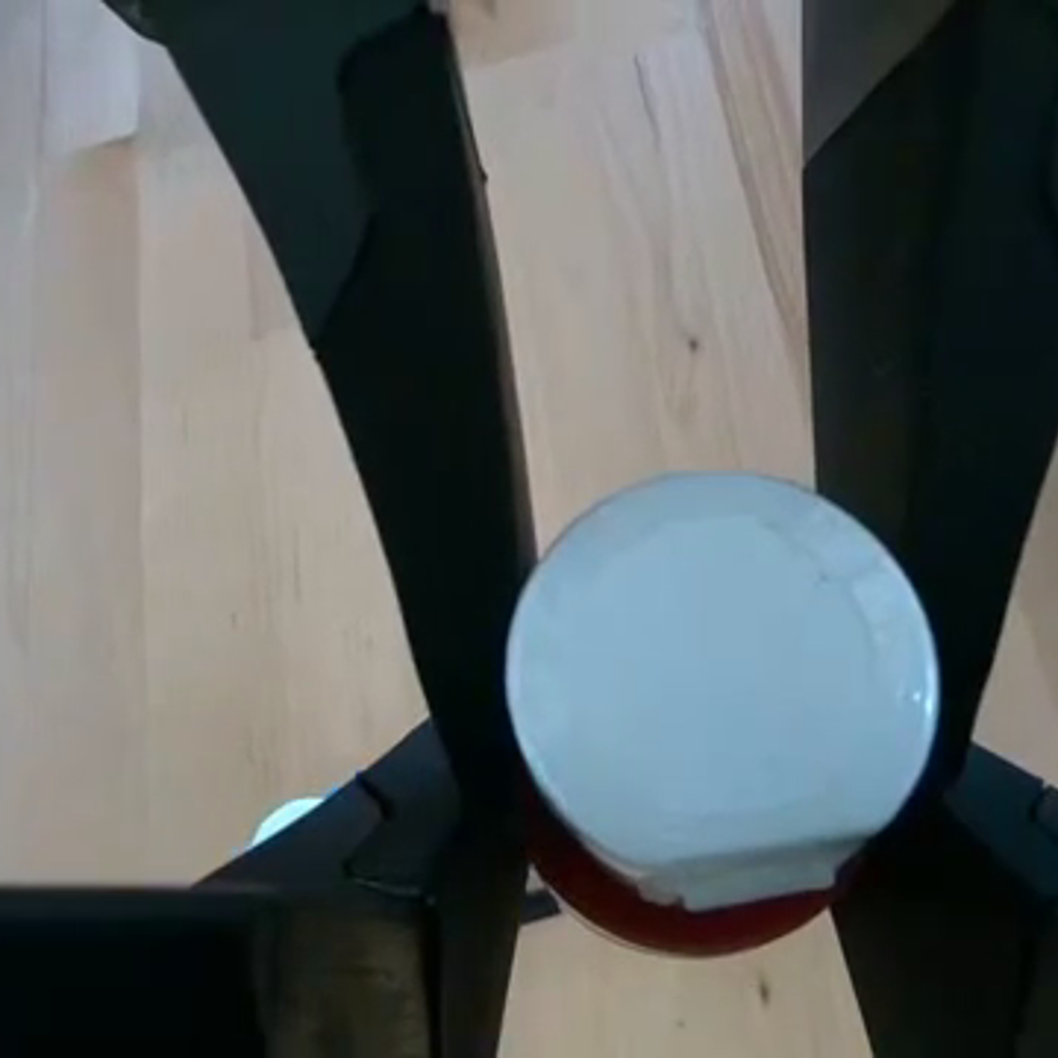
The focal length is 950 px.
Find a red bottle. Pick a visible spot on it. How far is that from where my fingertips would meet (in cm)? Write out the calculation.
Where the fingertips would meet: at (664, 705), depth ≈ 11.0 cm
Red bottle: at (700, 883), depth ≈ 6.0 cm
Ahead = object depth - fingertip depth = 6.0 - 11.0 = -5.0 cm
Right of the fingertips ≈ -0.2 cm
Down from the fingertips ≈ 0.3 cm
Total distance = √(ahead² + right² + down²) = √((-5.0)² + (-0.2)² + 0.3²) = 5.0 cm
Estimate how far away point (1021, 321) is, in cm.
6.3
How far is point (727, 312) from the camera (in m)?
0.331
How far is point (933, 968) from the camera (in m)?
0.073
